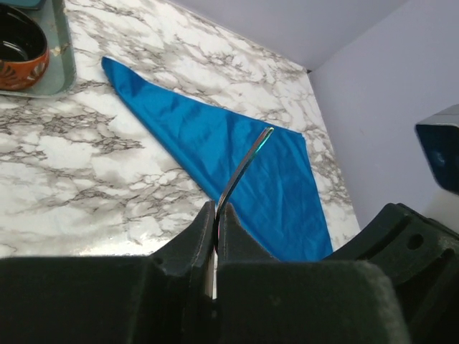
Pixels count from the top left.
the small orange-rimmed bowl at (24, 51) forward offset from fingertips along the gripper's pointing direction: 9.0 inches
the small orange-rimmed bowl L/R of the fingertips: left
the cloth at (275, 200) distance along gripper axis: 9.0 inches
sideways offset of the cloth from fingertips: right 3.6 inches
